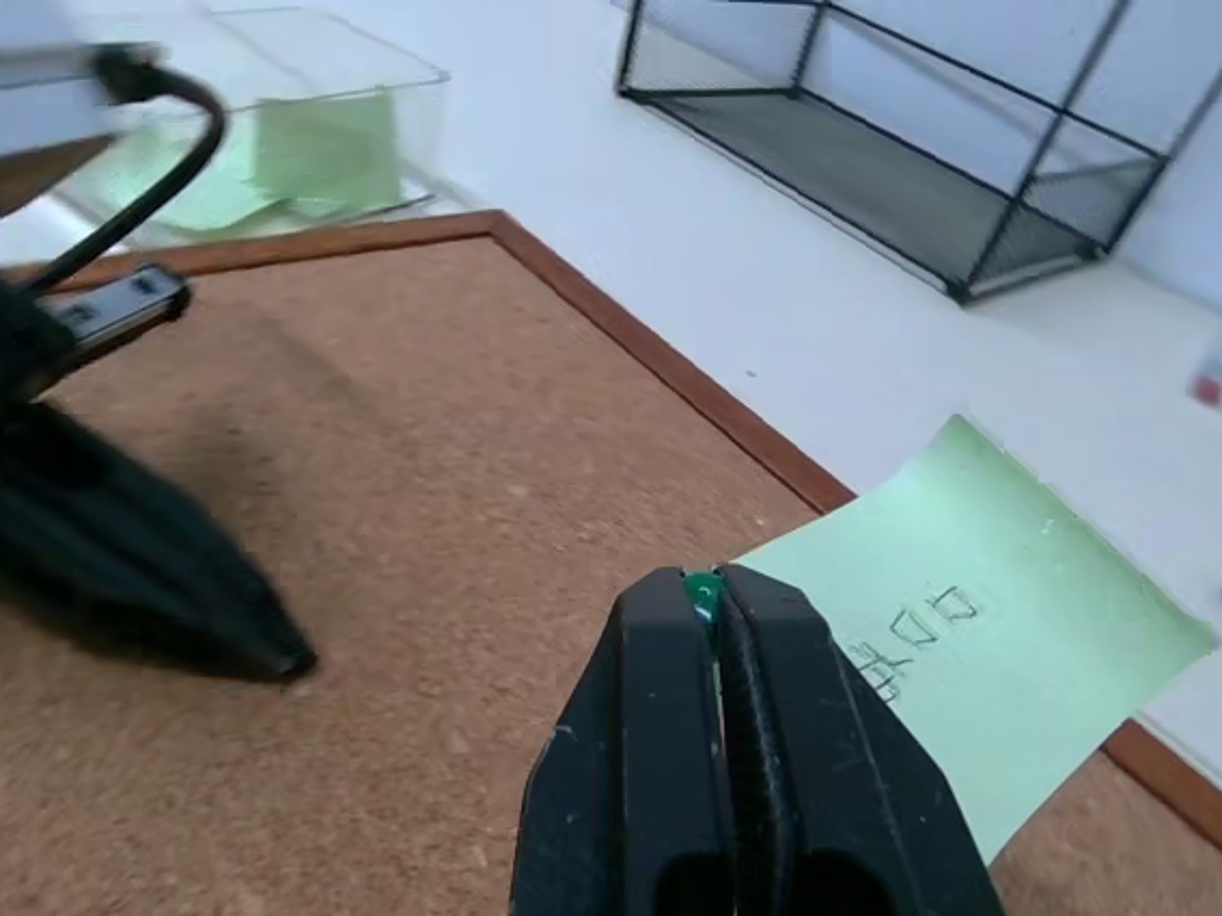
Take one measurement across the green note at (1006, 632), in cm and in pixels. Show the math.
Real size: about 5.0 cm
Endpoints: (884, 485), (1098, 744)
Size in pixels = sqrt((1098 - 884)^2 + (744 - 485)^2) = 336 px
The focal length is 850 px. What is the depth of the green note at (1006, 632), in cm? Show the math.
Depth = focal length * real size / size in pixels = 850 * 5.0 / 336 = 12.6 cm
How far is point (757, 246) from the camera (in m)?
0.431
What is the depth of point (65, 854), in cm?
14.8
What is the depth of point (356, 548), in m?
0.215
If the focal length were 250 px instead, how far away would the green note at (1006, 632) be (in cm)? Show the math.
Depth = focal length * real size / size in pixels = 250 * 5.0 / 336 = 3.7 cm
